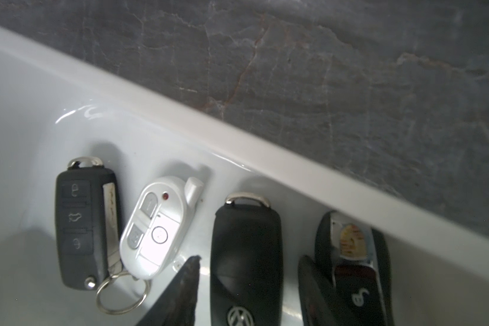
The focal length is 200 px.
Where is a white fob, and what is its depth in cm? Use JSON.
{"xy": [165, 209], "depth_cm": 10.4}
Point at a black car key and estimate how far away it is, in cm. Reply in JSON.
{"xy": [87, 206], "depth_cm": 11.0}
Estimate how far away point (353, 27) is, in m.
0.097
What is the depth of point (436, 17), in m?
0.089
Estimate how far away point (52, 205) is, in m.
0.136
